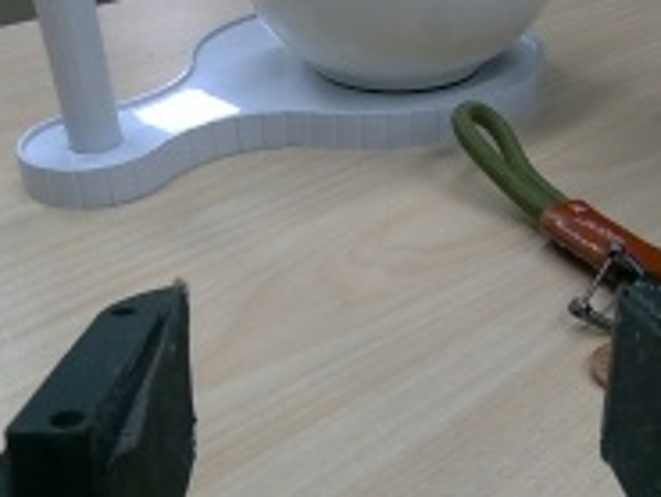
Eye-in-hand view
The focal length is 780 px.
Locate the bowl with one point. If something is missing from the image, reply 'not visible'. 394,5
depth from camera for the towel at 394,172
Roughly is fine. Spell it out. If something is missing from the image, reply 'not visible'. not visible
